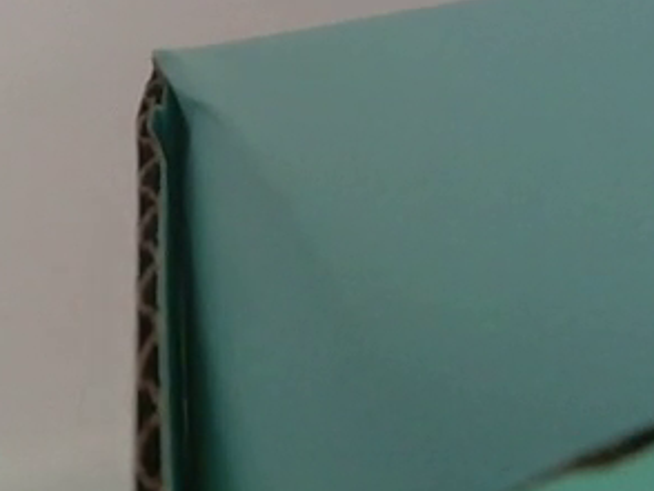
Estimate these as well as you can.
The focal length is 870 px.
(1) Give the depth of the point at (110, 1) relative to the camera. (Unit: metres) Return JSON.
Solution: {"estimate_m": 0.318}
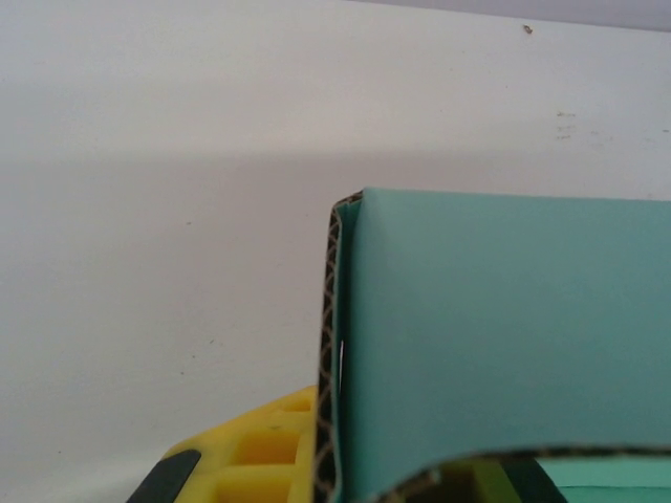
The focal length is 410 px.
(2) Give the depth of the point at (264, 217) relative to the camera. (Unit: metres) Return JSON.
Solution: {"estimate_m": 0.235}
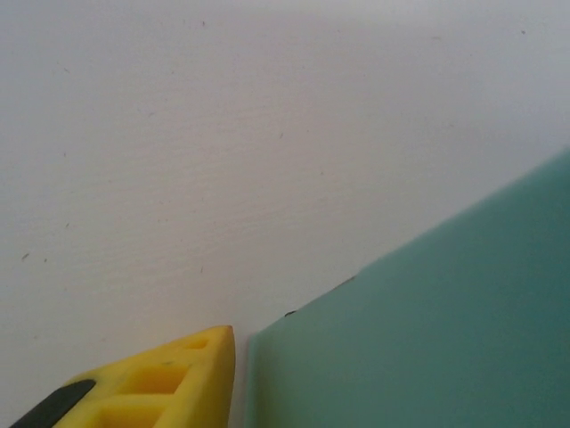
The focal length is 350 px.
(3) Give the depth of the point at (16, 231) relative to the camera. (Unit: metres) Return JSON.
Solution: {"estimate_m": 0.093}
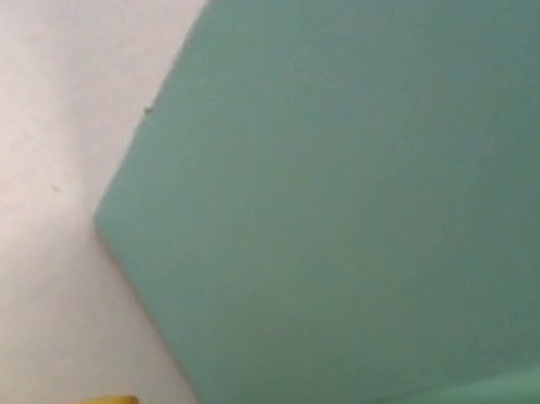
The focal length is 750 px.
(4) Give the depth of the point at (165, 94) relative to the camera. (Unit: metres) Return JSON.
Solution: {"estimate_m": 0.088}
